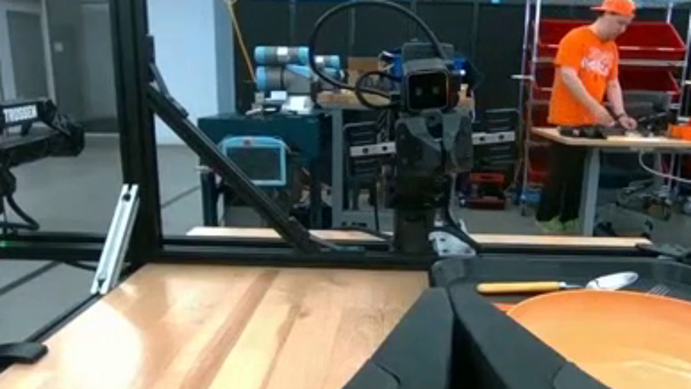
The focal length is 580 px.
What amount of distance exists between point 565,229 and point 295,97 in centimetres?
192.2

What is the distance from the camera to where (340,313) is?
606 millimetres

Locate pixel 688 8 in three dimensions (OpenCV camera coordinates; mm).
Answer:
(2477, -1348, 4016)

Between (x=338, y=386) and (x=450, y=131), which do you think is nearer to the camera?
(x=338, y=386)

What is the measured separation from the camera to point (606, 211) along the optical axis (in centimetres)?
384.4

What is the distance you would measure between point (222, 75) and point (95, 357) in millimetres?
4932

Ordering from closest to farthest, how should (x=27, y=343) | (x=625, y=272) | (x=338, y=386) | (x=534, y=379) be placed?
1. (x=534, y=379)
2. (x=338, y=386)
3. (x=27, y=343)
4. (x=625, y=272)

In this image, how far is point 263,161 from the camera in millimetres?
2610

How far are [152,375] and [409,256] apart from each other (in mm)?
355

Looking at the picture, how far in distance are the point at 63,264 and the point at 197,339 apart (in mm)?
412

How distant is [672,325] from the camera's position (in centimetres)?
52.4

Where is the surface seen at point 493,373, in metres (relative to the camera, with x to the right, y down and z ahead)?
(0.019, 0.023, 0.071)

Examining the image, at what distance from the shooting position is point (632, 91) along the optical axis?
150.06 inches

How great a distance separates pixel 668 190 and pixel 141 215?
13.038 ft

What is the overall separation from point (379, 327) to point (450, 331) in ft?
1.641

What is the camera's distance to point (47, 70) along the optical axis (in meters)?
5.250

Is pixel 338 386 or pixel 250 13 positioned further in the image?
pixel 250 13

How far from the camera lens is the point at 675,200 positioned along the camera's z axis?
3.917 metres

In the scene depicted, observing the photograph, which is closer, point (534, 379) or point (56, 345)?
point (534, 379)

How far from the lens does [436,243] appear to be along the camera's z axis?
74.7 centimetres

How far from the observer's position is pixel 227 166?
74.8 cm

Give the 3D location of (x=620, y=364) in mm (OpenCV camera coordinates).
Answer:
(242, 150, 485)

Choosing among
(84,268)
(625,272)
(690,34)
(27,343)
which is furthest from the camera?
(690,34)
